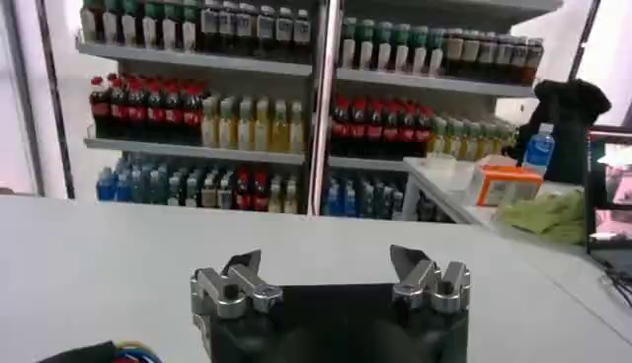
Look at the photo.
How do the spot at pixel (466, 217) and the spot at pixel (413, 51) compare, which is closer to the camera?
A) the spot at pixel (413, 51) B) the spot at pixel (466, 217)
-> B
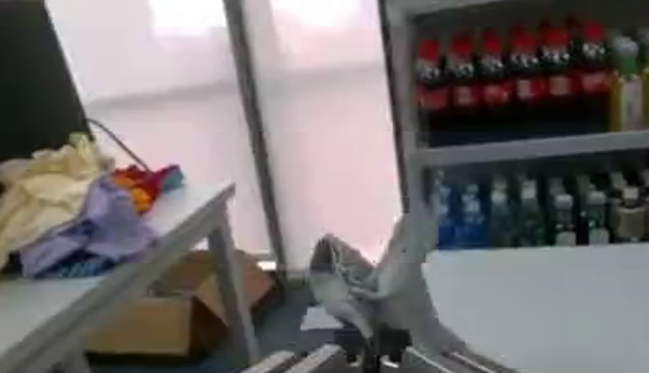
How do the spot at pixel (168, 36) and the spot at pixel (644, 278) compare, which is closer to the camera?
A) the spot at pixel (644, 278) B) the spot at pixel (168, 36)
-> A
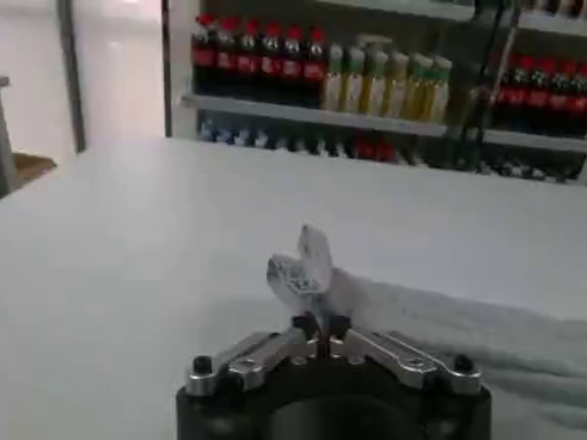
How do the spot at pixel (465, 73) and the spot at pixel (182, 256) compare, which is closer to the camera?
A) the spot at pixel (465, 73) B) the spot at pixel (182, 256)
-> B
